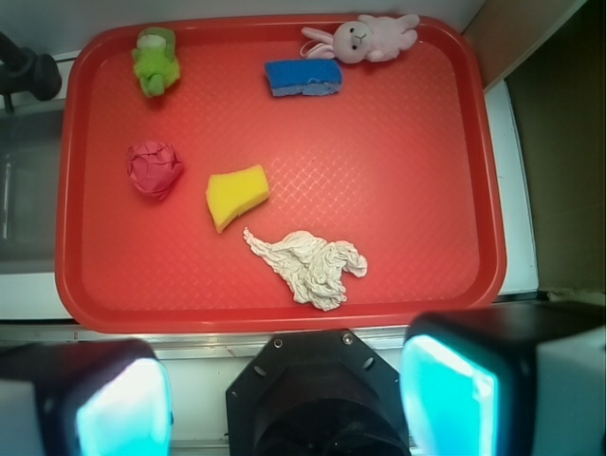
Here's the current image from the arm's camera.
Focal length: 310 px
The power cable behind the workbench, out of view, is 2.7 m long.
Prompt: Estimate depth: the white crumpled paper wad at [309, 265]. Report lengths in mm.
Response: 266 millimetres

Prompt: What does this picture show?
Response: A red tray seen from above holds two small plush toys, a blue block, a yellow piece of foam, a crumpled pink ball and a crumpled off-white cloth or paper, with dark gripper parts at the bottom edge.

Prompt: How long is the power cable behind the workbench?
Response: 2.7 m

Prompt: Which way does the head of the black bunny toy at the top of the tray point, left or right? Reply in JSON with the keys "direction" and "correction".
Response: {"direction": "left", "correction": "The bunny toy is pink, not black."}

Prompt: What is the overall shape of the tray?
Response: Rectangle with rounded corners

